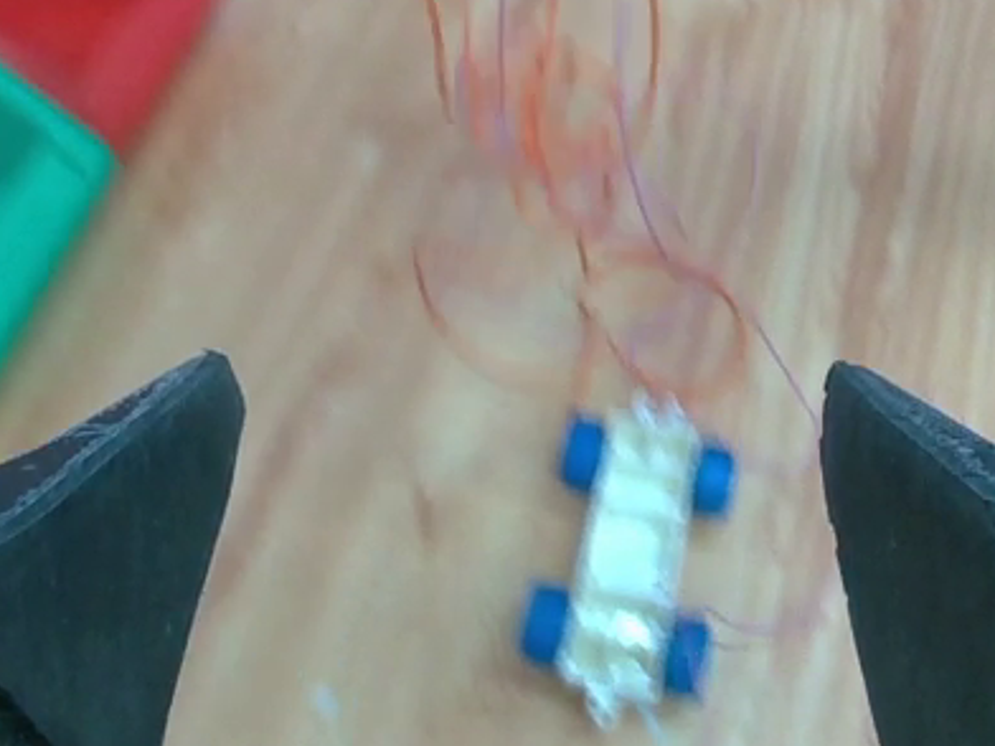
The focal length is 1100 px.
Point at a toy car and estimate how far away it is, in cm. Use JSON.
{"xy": [607, 633], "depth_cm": 36.7}
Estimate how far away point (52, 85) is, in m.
0.458
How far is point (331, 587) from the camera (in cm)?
40.1
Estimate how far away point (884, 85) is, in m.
0.524
